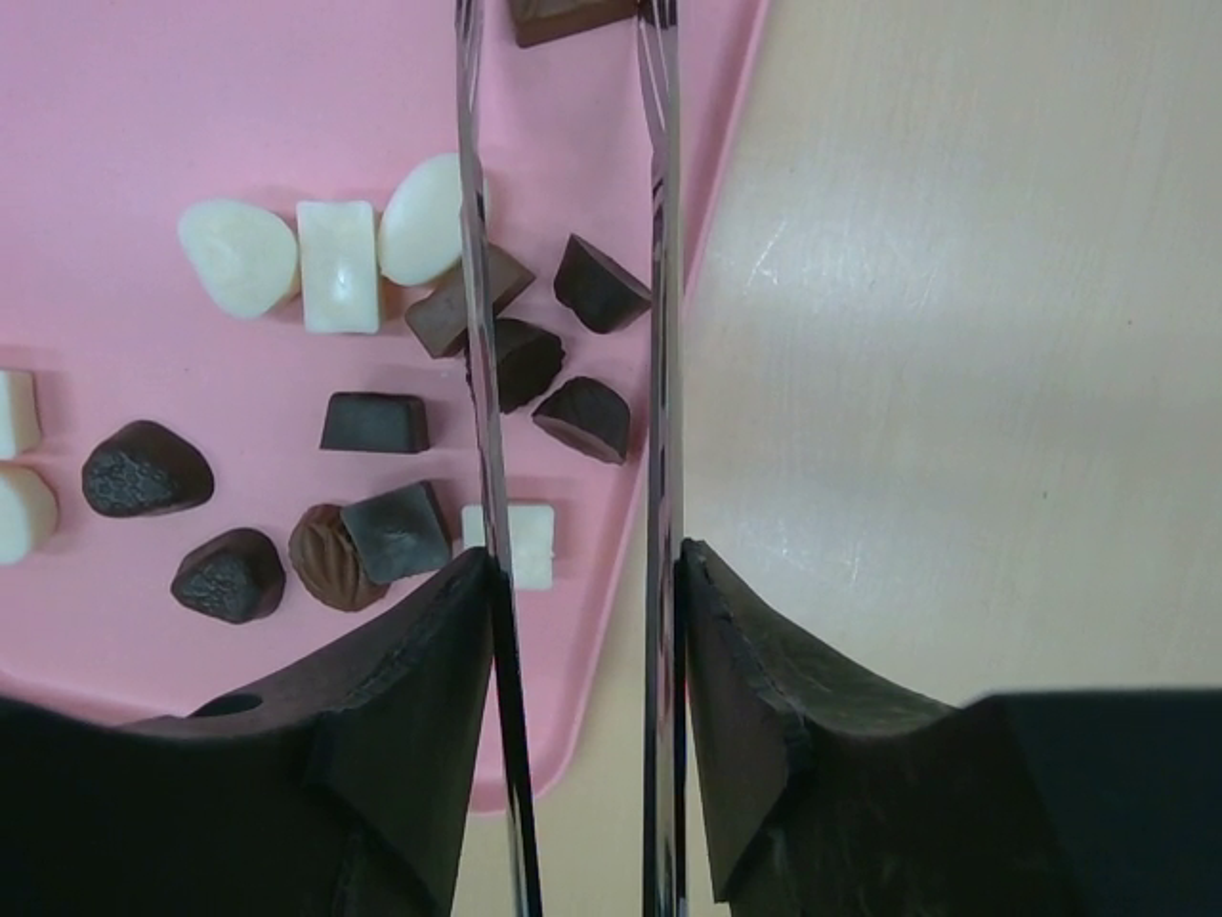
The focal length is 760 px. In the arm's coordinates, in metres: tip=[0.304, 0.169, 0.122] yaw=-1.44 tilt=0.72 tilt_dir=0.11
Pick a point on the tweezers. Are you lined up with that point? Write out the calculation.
Tweezers: pixel (652, 27)
Where the gripper would land if lowered straight down: (595, 481)
Error right in the image: about 0.018 m
Error up in the image: about 0.131 m
Image right, in the arm's axes = (cos(yaw), sin(yaw)) = (cos(-1.44), sin(-1.44)) = (0.130, -0.991)
Image up, in the arm's axes = (-sin(yaw), cos(yaw)) = (0.991, 0.130)
Move = error right * image right + error up * image up = 0.018 * (0.130, -0.991) + 0.131 * (0.991, 0.130) = (0.132, -0.001) m
New position = tip + move = (0.304, 0.169) + (0.132, -0.001) = (0.436, 0.168) m
Distance to move = sqrt(0.132^2 + (-0.001)^2) = 0.132 m
Lined up (within 0.02 m)? 0.132 >= 0.02, so no
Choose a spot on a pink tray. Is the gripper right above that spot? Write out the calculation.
Pink tray: pixel (142, 106)
Where the gripper would land if lowered straight down: (595, 481)
Error right in the image: about -0.127 m
Error up in the image: about 0.113 m
Image right, in the arm's axes = (cos(yaw), sin(yaw)) = (cos(-1.44), sin(-1.44)) = (0.130, -0.991)
Image up, in the arm's axes = (-sin(yaw), cos(yaw)) = (0.991, 0.130)
Move = error right * image right + error up * image up = -0.127 * (0.130, -0.991) + 0.113 * (0.991, 0.130) = (0.095, 0.141) m
New position = tip + move = (0.304, 0.169) + (0.095, 0.141) = (0.399, 0.310) m
Distance to move = sqrt(0.095^2 + 0.141^2) = 0.170 m
Lined up (within 0.02 m)? 0.170 >= 0.02, so no
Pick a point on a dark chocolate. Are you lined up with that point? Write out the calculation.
Dark chocolate: pixel (142, 472)
Where the gripper would land if lowered straight down: (595, 481)
Error right in the image: about -0.133 m
Error up in the image: about 0.007 m
Image right, in the arm's axes = (cos(yaw), sin(yaw)) = (cos(-1.44), sin(-1.44)) = (0.130, -0.991)
Image up, in the arm's axes = (-sin(yaw), cos(yaw)) = (0.991, 0.130)
Move = error right * image right + error up * image up = -0.133 * (0.130, -0.991) + 0.007 * (0.991, 0.130) = (-0.010, 0.133) m
New position = tip + move = (0.304, 0.169) + (-0.010, 0.133) = (0.294, 0.302) m
Distance to move = sqrt((-0.010)^2 + 0.133^2) = 0.133 m
Lined up (within 0.02 m)? 0.133 >= 0.02, so no
